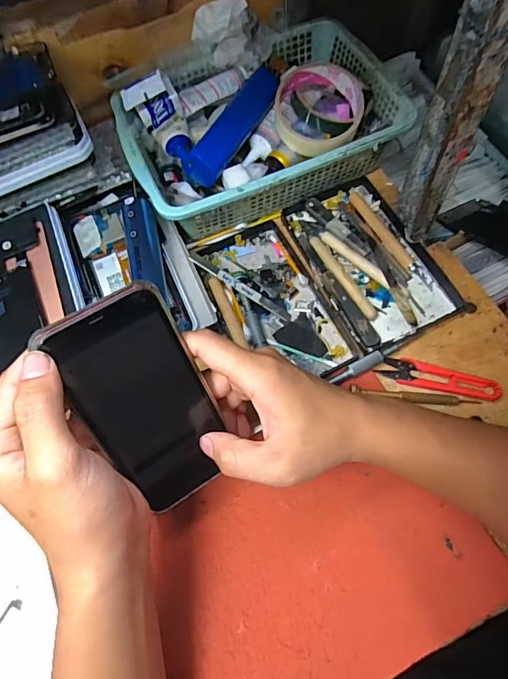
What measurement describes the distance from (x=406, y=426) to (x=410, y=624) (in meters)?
0.143

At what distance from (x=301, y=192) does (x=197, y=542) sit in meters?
0.339

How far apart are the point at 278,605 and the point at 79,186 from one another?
41.0 centimetres

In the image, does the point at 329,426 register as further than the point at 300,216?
No

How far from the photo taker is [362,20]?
676 millimetres

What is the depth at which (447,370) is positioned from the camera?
14.59 inches

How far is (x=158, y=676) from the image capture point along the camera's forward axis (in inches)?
9.99

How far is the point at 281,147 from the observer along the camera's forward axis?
1.388ft

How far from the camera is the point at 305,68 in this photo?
41.0 centimetres

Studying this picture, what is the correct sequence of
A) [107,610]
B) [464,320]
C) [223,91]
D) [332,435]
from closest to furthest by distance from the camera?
[107,610] → [332,435] → [464,320] → [223,91]

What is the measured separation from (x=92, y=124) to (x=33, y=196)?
0.387 ft

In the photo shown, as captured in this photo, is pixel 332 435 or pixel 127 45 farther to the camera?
pixel 127 45

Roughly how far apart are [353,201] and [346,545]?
32.5 centimetres

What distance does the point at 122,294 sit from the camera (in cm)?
24.2

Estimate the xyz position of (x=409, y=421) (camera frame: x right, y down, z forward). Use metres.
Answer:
(0.105, 0.056, 0.288)

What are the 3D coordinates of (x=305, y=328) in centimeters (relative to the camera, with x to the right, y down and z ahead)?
(4.9, -1.1, 40.3)

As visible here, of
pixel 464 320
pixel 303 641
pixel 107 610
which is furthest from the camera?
pixel 464 320

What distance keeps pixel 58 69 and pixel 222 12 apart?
166 millimetres

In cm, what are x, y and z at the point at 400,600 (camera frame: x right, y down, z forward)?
(10.6, 18.7, 30.6)

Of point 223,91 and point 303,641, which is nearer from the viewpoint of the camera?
point 303,641

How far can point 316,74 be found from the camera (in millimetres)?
412

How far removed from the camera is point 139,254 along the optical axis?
37.7cm

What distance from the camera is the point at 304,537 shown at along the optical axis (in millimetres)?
328
